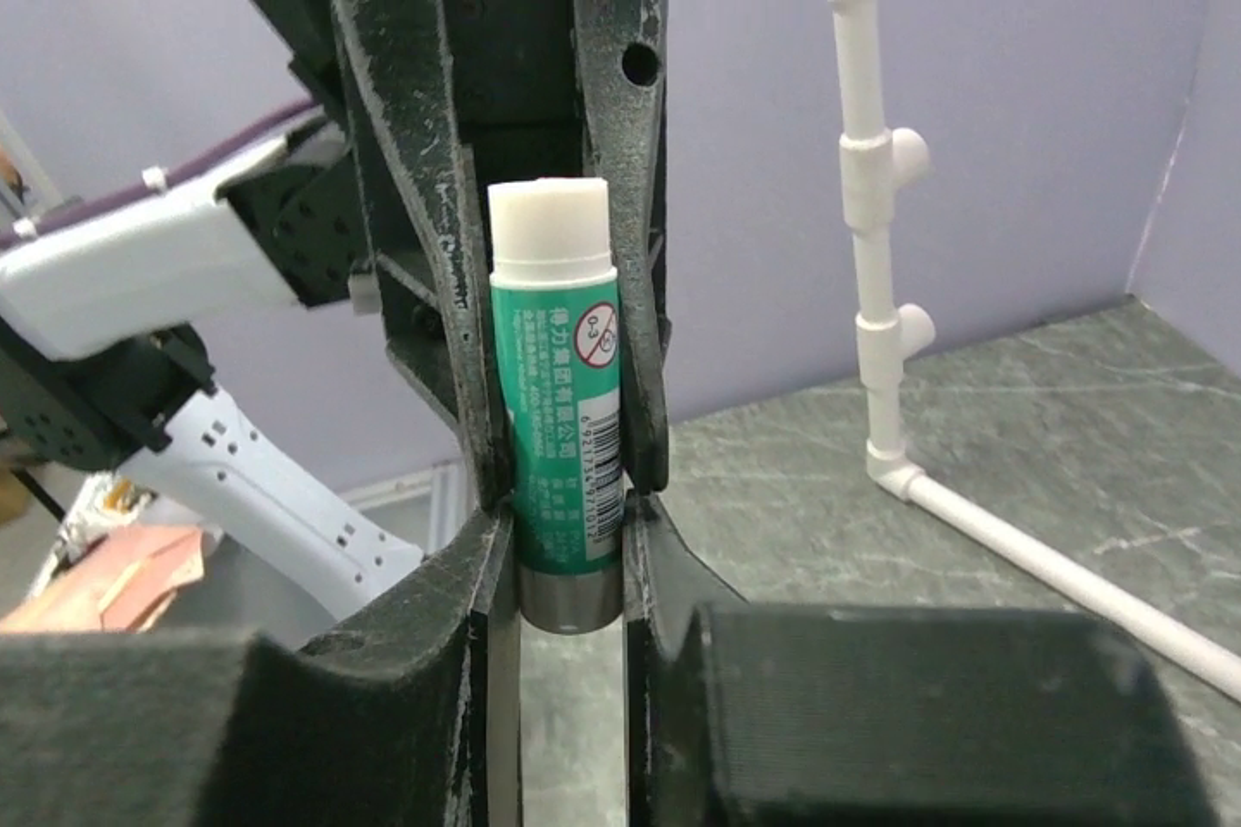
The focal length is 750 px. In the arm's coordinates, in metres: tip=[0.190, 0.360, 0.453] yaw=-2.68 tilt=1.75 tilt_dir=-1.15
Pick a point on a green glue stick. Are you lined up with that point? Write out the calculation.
Green glue stick: pixel (555, 300)
Where the gripper would land if it went straight down: (584, 503)
Gap right in the picture ≈ 0.009 m, after correcting for the viewing angle (in raw pixels, the point is left of the landing spot)
Gap up in the picture ≈ -0.010 m, after correcting for the viewing angle (in raw pixels, the point is above the landing spot)
Picture right, in the arm's axes = (cos(yaw), sin(yaw)) = (cos(-2.68), sin(-2.68)) = (-0.895, -0.445)
Picture up, in the arm's axes = (-sin(yaw), cos(yaw)) = (0.445, -0.895)
Move = gap right × picture right + gap up × picture up = 0.009 × (-0.895, -0.445) + (-0.010) × (0.445, -0.895) = (-0.013, 0.005) m
Goal = tip + move = (0.190, 0.360) + (-0.013, 0.005) = (0.177, 0.365) m
Length of the move = √((-0.013)² + 0.005²) = 0.014 m
Lined up (within 0.02 m)? 0.014 < 0.02, so yes
